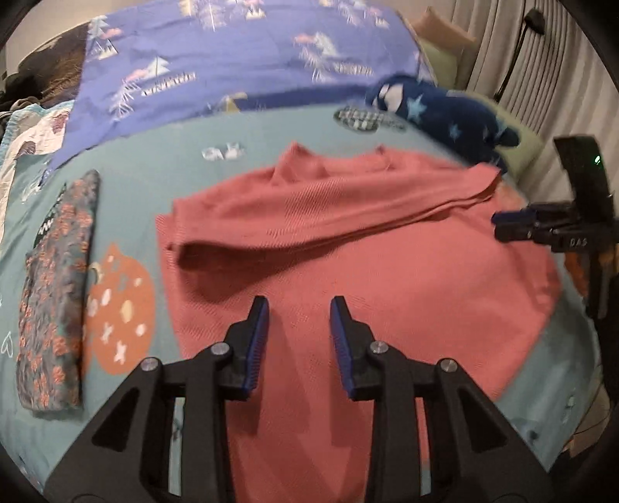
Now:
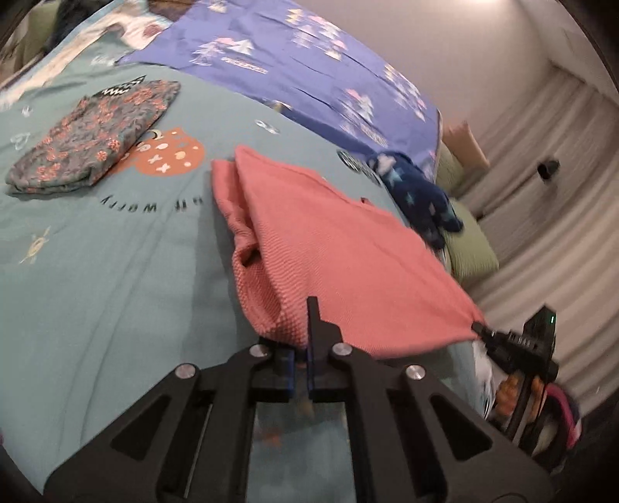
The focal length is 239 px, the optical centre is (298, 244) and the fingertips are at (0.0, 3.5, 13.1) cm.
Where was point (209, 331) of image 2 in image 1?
out of view
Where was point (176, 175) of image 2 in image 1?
[136, 359]
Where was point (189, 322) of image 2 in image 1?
out of view
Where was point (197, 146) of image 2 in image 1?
[139, 275]
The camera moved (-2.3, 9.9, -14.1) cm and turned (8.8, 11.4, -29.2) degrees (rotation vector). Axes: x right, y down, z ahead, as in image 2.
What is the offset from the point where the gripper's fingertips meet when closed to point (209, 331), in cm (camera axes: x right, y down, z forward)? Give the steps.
Match in image 1: out of view, so can't triangulate
Depth ≈ 14.6 cm
Right of the camera ≈ -6.1 cm
Down from the camera ≈ 5.9 cm
Offset = (right, down, depth) − fingertips = (-6.1, 5.9, 14.6) − (0.0, 3.5, 13.1) = (-6.1, 2.4, 1.5) cm
Between the fingers? no
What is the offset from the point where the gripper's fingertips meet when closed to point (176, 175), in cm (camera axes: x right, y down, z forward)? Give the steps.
Match in image 1: (136, 359)
Lens distortion: too large to triangulate
Depth ≈ 22.5 cm
Right of the camera ≈ -13.1 cm
Down from the camera ≈ -7.5 cm
Offset = (right, down, depth) − fingertips = (-13.1, -7.5, 22.5) − (0.0, 3.5, 13.1) = (-13.1, -11.0, 9.4) cm
Between the fingers? no
